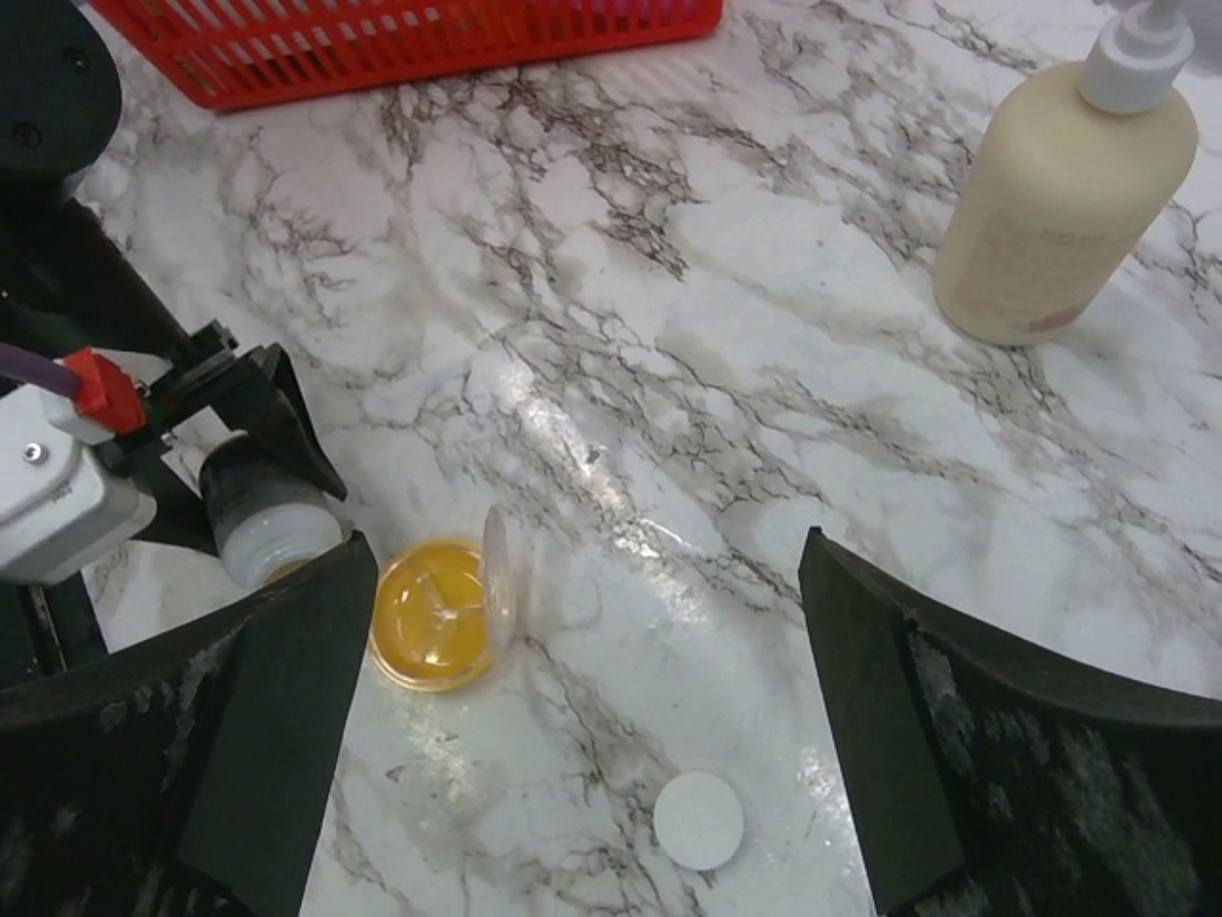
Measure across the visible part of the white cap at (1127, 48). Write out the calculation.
Physical span ≈ 2.9 cm
Endpoints: (1102, 33), (1174, 77)
Span in the image = √((1174 - 1102)² + (77 - 33)²) = 84 px
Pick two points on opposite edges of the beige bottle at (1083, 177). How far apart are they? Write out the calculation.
Physical span ≈ 7.6 cm
Endpoints: (997, 113), (1148, 226)
Span in the image = √((1148 - 997)² + (226 - 113)²) = 189 px
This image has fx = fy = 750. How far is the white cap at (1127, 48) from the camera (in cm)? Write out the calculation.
Distance = focal length · physical span / span in the image = 750 · 2.9 / 84 = 25.9 cm
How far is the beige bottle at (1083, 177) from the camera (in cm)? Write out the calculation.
Distance = focal length · physical span / span in the image = 750 · 7.6 / 189 = 30.2 cm
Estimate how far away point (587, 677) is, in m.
0.36
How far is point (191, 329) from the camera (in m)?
0.47
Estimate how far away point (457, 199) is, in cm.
48.2
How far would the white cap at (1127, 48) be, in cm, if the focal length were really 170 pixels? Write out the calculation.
Distance = focal length · physical span / span in the image = 170 · 2.9 / 84 = 5.9 cm
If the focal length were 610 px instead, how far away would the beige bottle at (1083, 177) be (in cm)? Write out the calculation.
Distance = focal length · physical span / span in the image = 610 · 7.6 / 189 = 24.5 cm
